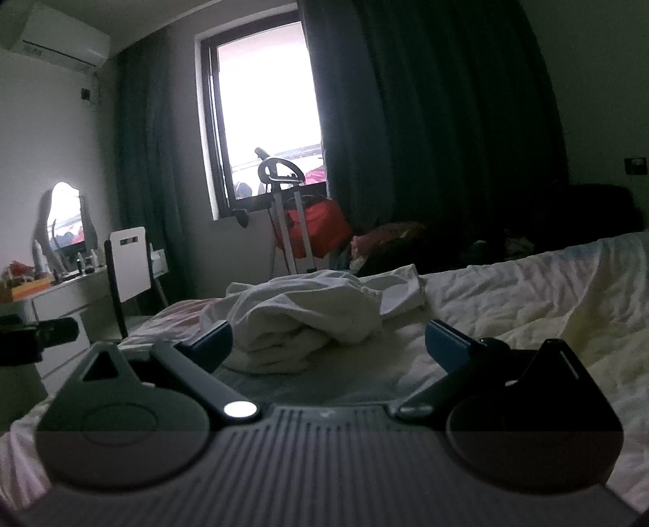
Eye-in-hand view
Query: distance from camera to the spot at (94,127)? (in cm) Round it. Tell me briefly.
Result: From the viewpoint of this photo, the spot at (94,127) is 158 centimeters away.
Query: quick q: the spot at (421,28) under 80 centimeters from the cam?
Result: No
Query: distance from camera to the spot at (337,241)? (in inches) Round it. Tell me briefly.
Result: The camera is separated from the spot at (337,241) by 60 inches.
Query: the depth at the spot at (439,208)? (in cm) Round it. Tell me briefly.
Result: The camera is separated from the spot at (439,208) by 163 centimeters.
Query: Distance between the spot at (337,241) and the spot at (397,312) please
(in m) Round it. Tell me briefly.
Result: The straight-line distance between the spot at (337,241) and the spot at (397,312) is 0.97 meters.
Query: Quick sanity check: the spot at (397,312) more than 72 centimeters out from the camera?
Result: No
